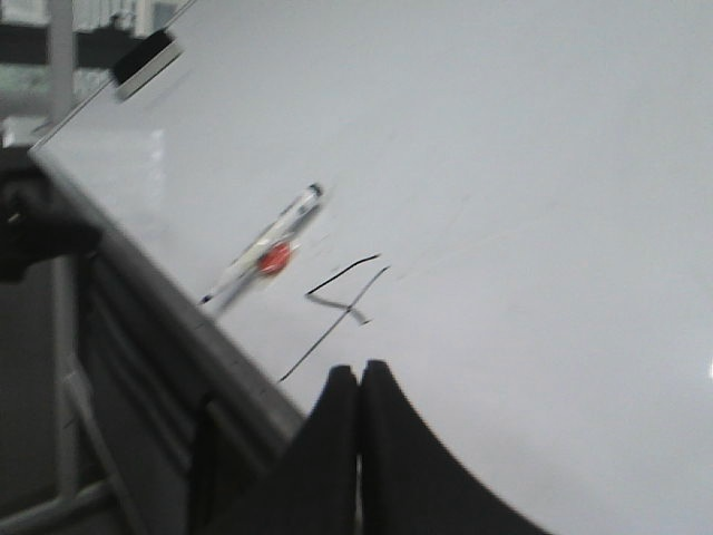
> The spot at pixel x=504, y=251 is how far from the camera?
It's about 0.361 meters away.
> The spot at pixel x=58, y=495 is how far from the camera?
It's about 1.224 meters away.
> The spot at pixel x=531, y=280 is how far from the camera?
It's about 0.339 meters away.
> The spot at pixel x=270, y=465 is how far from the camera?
It's about 0.388 meters away.
